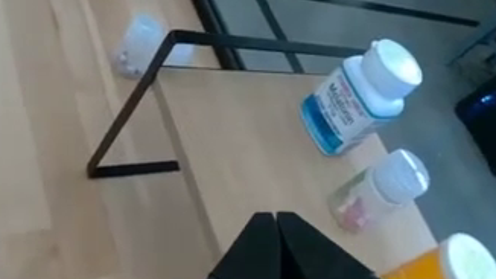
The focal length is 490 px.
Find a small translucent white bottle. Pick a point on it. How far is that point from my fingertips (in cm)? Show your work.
Where the fingertips would meet: at (268, 242), depth ≈ 10.9 cm
Small translucent white bottle: at (391, 183), depth ≈ 30.8 cm
Forward = object depth - fingertip depth = 30.8 - 10.9 = 19.9 cm
Right of the fingertips ≈ 9.7 cm
Down from the fingertips ≈ -0.3 cm
Total distance = √(forward² + right² + down²) = √(19.9² + 9.7² + (-0.3)²) = 22.1 cm
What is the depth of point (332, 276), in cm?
7.7
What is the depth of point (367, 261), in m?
0.34
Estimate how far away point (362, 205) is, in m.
0.32
